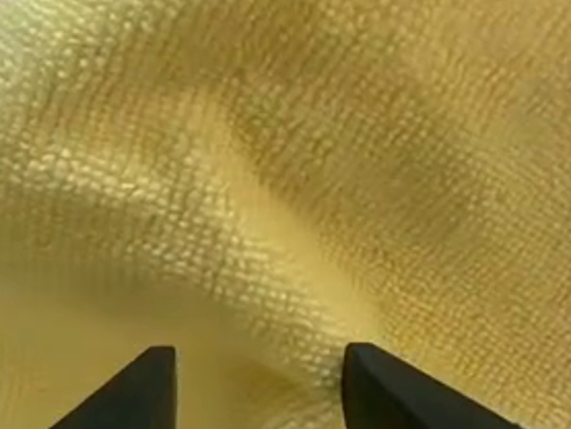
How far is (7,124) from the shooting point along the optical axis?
0.097m

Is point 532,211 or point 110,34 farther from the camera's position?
point 532,211

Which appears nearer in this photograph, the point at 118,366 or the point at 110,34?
the point at 110,34

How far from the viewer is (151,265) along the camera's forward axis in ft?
0.337

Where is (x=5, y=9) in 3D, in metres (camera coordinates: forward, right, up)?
(0.099, -0.042, 0.031)

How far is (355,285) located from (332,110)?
0.098 feet

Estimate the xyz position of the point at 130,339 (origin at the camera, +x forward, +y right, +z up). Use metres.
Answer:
(0.112, -0.027, -0.021)

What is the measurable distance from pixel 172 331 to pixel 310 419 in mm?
28

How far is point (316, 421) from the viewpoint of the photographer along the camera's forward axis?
113mm

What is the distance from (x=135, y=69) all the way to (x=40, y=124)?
1.6 cm

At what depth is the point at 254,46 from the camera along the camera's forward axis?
0.101 meters

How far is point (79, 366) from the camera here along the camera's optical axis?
0.384ft

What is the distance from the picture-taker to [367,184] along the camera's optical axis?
112mm

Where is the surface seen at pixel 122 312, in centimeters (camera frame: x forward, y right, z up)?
(10.9, -2.7, -1.6)

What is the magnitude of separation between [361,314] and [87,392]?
0.171 feet

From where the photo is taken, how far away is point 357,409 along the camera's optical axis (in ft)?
0.323

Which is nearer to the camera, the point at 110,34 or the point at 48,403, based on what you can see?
the point at 110,34

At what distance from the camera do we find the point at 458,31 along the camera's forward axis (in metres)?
0.105

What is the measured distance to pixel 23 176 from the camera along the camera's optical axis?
98 millimetres

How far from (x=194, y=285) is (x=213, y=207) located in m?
0.013

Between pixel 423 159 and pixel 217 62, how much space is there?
0.119ft
